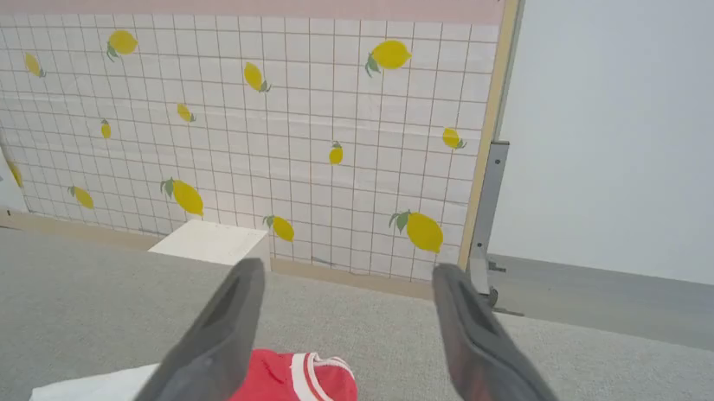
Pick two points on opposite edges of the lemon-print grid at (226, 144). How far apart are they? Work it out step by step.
True span: about 46.8 cm
Edge pixels: (223, 222), (231, 17)
Span in the image = sqrt((231 - 223)^2 + (222 - 17)^2) = 205 px
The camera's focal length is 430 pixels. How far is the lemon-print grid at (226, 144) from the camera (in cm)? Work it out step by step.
Distance from the camera = focal length * true span / span in the image = 430 * 46.8 / 205 = 98.2 cm
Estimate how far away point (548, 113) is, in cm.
94.1
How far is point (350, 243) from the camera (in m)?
1.004
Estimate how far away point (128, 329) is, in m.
0.388
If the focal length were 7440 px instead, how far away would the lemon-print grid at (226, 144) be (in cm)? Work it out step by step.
Distance from the camera = focal length * true span / span in the image = 7440 * 46.8 / 205 = 1698.5 cm
